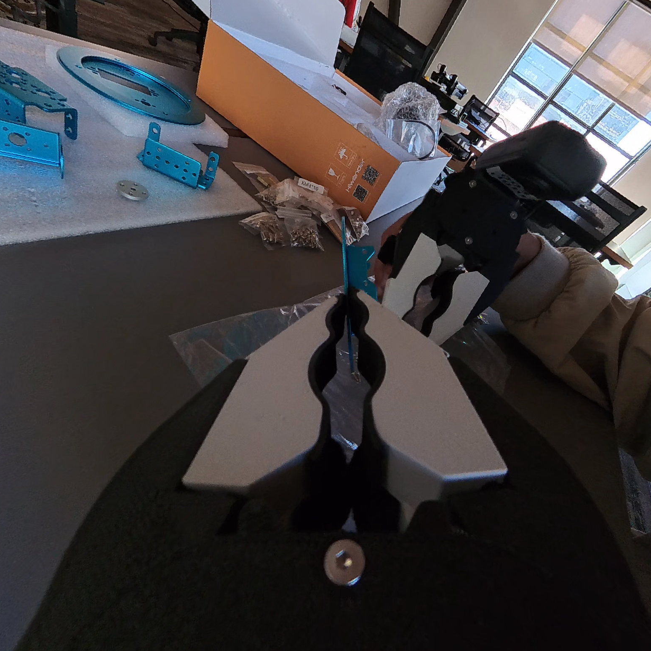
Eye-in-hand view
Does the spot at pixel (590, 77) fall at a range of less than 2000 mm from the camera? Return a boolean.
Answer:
false
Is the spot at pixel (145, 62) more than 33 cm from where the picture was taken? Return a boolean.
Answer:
true
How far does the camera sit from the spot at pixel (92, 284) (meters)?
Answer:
Maybe 0.204 m.
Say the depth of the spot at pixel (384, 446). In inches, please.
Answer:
I'd say 2.8 in.
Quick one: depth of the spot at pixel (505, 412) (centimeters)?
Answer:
Depth: 7.6 cm.
